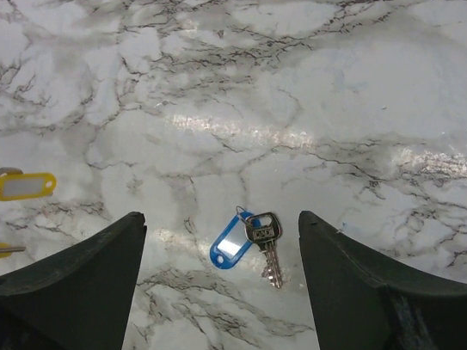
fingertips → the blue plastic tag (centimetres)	10.6
